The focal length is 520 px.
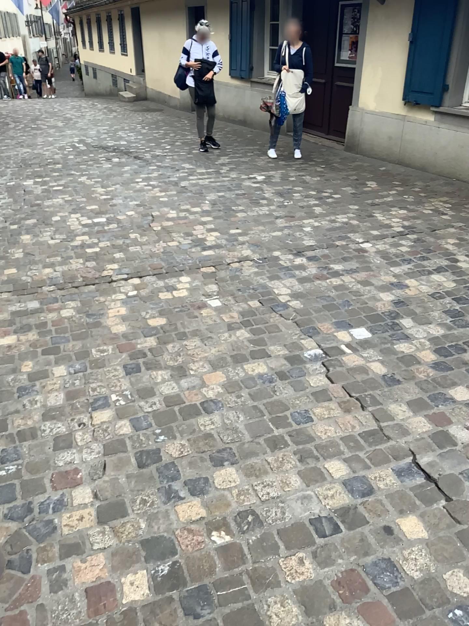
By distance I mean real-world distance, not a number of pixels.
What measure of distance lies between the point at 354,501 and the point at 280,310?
1.37 m

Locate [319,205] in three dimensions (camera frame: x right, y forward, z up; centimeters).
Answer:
(81, 490, 95)

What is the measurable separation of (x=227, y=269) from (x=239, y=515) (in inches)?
79.7

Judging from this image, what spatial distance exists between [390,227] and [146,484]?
10.6 feet

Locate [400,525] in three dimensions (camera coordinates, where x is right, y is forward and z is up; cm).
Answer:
(55, 170, -72)

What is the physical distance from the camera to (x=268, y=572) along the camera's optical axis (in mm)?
1555

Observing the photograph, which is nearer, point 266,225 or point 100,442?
point 100,442

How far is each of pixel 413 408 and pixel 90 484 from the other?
4.46ft

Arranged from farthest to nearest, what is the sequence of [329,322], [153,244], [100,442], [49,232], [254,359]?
[49,232]
[153,244]
[329,322]
[254,359]
[100,442]

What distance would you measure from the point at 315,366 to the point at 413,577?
1110mm

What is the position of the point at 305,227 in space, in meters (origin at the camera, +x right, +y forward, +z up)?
(0.60, 4.32, 0.65)

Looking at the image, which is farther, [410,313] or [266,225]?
[266,225]

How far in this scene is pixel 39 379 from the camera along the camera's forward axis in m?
2.42

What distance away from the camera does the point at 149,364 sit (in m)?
2.52

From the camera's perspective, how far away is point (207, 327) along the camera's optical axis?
2826mm

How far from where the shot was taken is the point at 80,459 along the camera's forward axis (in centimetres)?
196

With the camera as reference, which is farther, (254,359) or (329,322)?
(329,322)

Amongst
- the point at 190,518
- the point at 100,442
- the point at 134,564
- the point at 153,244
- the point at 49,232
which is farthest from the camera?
the point at 49,232

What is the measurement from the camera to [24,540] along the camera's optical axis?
1645 millimetres

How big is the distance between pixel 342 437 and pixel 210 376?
0.68m

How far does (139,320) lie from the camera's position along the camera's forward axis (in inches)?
114

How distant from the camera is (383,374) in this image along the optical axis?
97.4 inches

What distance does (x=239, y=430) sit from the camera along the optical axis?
83.3 inches
